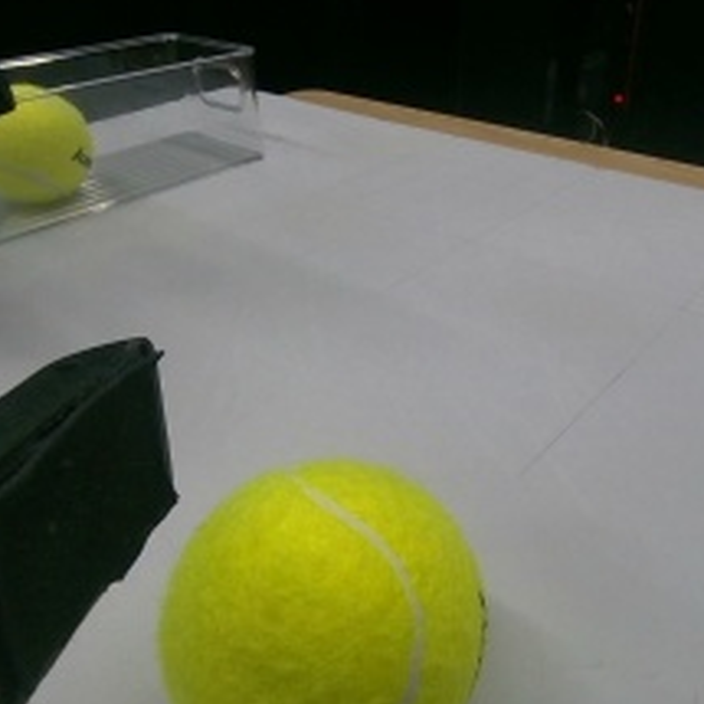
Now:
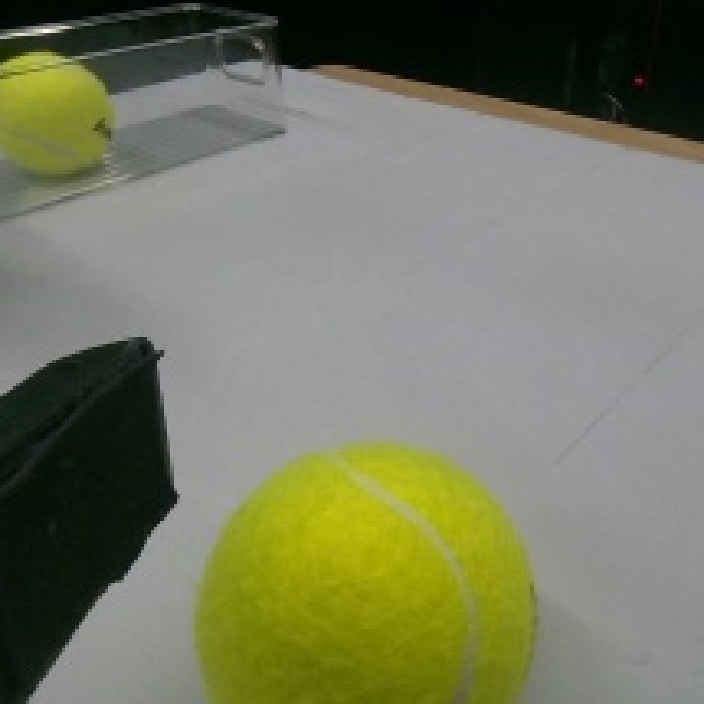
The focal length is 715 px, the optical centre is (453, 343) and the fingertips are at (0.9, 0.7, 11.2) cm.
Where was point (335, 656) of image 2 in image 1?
[287, 661]
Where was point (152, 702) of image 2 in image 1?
out of view
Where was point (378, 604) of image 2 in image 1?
[327, 611]
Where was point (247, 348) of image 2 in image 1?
[221, 370]
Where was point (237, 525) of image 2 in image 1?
[197, 540]
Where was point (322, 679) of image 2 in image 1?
[275, 683]
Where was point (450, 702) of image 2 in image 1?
[397, 703]
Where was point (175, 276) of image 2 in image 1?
[152, 300]
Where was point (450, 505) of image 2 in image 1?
[398, 517]
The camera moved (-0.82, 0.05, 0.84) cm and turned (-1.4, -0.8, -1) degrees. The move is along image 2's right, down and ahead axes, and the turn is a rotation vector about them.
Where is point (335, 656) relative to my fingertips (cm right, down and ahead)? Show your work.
Match in image 1: (287, 661)
Lens distortion: small
Corrected for the turn = (287, 661) rotated by (1.4, 0.8, 1) degrees = (294, 637)
Shift in x = 294 − 335 = -41 px
Pixels from centre = 294 − 453 = -159 px
Depth = (focal length × move right − pixels from centre × move ahead) / shift = (715 × (-0.82) − (-159) × 0.84) / (-41) = (-586.3 − (-133.56)) / (-41) = -452.74 / (-41) = 11.0 cm
Right of the camera = (x − centre x) × depth / focal length = (335 − 453) × 11.0 / 715 = -1.8 cm
Down from the camera = (y − centre y) × depth / focal length = (656 − 343) × 11.0 / 715 = 4.8 cm
Offset = (right, down, depth) − fingertips = (-1.8, 4.8, 11.0) − (0.9, 0.7, 11.2) = (-2.7, 4.1, -0.2) cm
If I closed now, would that point be between the fingertips? no
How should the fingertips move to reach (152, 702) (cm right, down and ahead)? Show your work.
Match in image 1: out of view, so can't triangulate
Depth ≈ 15.9 cm
Right of the camera ≈ -6.8 cm
Down from the camera ≈ 8.1 cm
Offset = (right, down, depth) − fingertips = (-6.8, 8.1, 15.9) − (0.9, 0.7, 11.2) = (-7.7, 7.4, 4.7) cm
If I closed now, would that point be between the fingertips? no
